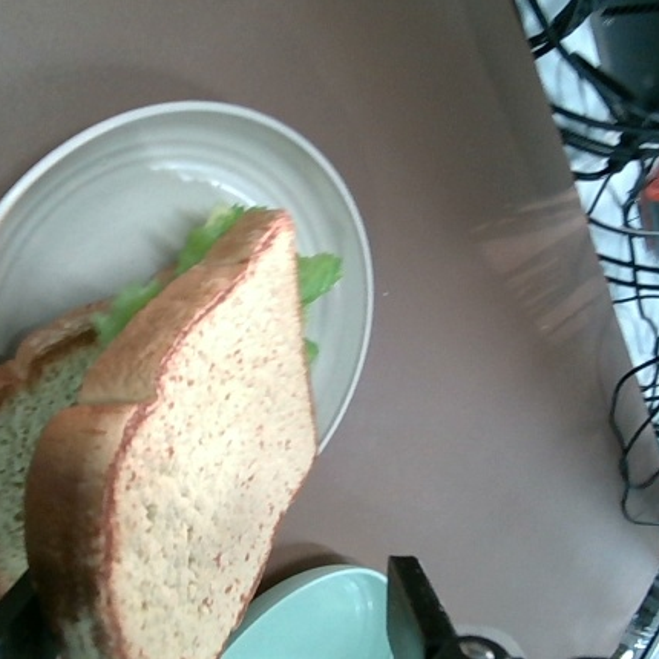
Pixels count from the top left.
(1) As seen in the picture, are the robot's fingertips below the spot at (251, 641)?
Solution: no
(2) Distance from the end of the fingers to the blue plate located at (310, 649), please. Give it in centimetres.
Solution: 29.5
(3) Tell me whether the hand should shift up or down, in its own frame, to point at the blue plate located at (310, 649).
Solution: down
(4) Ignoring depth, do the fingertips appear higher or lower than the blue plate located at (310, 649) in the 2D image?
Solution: higher
